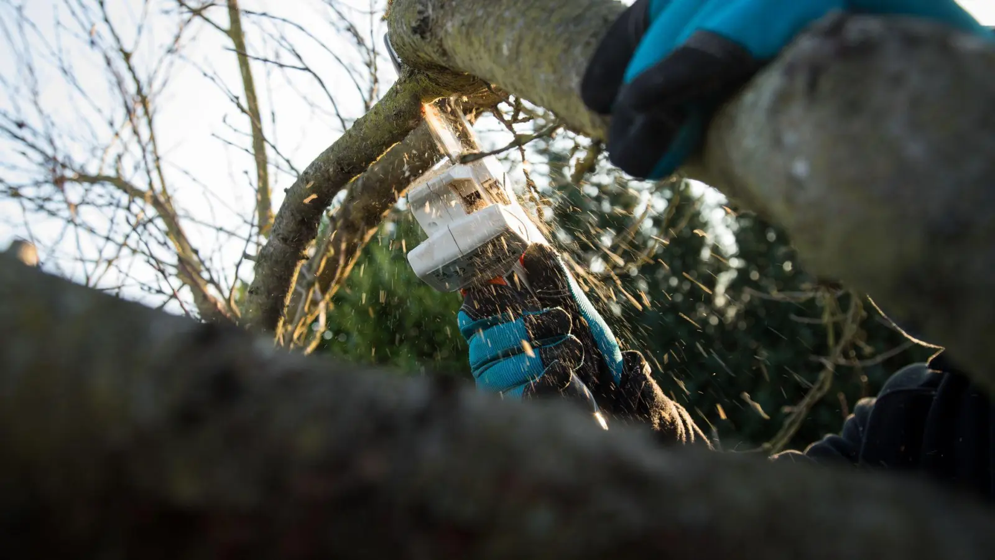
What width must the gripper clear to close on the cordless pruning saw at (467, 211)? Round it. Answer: 9 centimetres
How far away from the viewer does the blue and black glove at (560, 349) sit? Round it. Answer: 55 centimetres
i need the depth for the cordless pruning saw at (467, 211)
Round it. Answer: 60 centimetres
